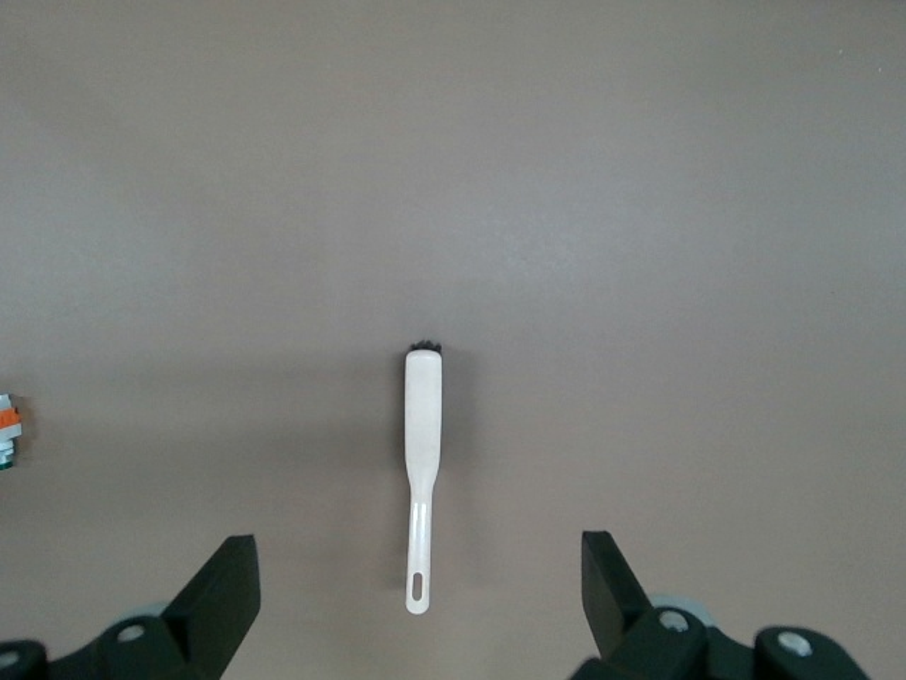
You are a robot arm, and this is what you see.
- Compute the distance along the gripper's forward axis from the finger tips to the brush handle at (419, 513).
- 40.3 centimeters
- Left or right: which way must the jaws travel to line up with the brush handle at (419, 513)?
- Left
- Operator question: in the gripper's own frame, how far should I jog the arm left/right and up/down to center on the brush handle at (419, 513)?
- Left: 2.5 centimeters; down: 17.0 centimeters
